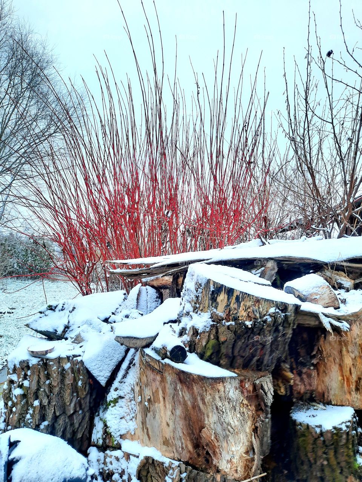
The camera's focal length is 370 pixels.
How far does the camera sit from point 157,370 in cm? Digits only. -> 132
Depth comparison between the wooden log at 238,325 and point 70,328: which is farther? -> point 70,328
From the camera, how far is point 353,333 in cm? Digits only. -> 134
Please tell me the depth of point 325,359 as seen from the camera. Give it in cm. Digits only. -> 138
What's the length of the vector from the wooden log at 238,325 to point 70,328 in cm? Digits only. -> 93
